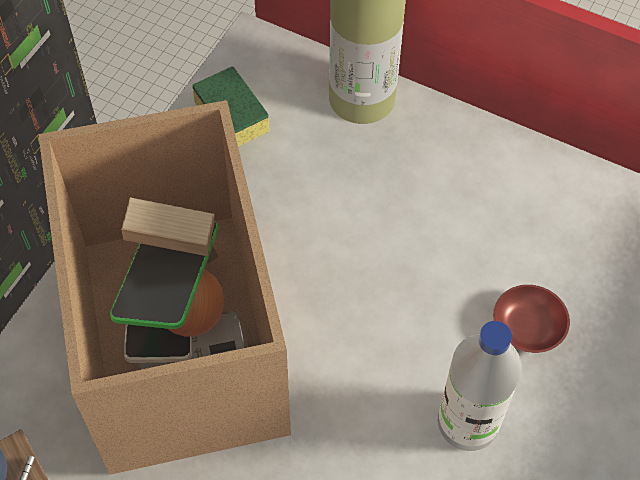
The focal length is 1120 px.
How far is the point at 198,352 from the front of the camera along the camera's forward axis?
1.209m

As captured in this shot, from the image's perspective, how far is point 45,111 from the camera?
1864 millimetres

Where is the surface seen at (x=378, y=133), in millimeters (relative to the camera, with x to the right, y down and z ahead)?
(75, -137, 1439)

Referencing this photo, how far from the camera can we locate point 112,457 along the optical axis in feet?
3.819

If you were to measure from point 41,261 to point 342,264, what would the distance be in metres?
0.916

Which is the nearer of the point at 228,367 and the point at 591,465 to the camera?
the point at 228,367

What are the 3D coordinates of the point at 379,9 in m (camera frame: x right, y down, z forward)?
(0.067, -0.261, 1.264)

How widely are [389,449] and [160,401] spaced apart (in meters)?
0.282

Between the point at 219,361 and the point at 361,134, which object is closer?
the point at 219,361

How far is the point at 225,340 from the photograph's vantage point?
3.979 feet

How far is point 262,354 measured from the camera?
1.036 meters

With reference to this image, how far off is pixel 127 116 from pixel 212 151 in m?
1.123

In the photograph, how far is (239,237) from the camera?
1.288 meters

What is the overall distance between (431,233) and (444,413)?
0.853ft

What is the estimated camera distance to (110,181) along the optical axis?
124.7 cm

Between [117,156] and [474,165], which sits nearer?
[117,156]

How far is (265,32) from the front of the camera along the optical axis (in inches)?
60.07
